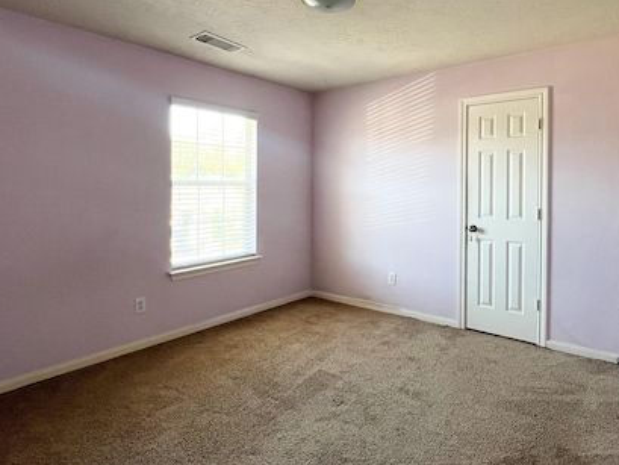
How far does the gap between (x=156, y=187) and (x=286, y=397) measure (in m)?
1.99

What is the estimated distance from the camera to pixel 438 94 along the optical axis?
3.51 m

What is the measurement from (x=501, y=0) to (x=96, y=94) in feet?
9.52

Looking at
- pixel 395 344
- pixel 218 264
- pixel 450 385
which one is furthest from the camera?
pixel 218 264

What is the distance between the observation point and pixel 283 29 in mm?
2726

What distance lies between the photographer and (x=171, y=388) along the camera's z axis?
2.83m

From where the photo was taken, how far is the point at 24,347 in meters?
2.98

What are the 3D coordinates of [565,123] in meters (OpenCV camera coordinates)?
(2.03, -0.86, 2.78)

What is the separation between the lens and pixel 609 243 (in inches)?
106

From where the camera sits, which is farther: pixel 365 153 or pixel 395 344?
pixel 365 153

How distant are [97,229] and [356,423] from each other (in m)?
2.32

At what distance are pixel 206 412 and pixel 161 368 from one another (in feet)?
2.51

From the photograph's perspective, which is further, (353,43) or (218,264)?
(218,264)

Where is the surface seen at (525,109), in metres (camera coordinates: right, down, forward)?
(1.82, -1.02, 2.97)

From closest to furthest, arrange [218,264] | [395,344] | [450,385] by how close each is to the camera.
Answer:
[450,385], [395,344], [218,264]

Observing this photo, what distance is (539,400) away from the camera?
2353 millimetres

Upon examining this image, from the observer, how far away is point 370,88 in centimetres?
405

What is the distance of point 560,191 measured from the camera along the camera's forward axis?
2.87 meters

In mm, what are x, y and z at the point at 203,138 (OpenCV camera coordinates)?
(-948, -890, 3743)

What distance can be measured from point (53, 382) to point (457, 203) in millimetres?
3324

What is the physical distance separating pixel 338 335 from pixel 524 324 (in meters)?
1.59

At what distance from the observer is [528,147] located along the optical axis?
2.99 metres

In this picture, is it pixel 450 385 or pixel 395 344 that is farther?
pixel 395 344
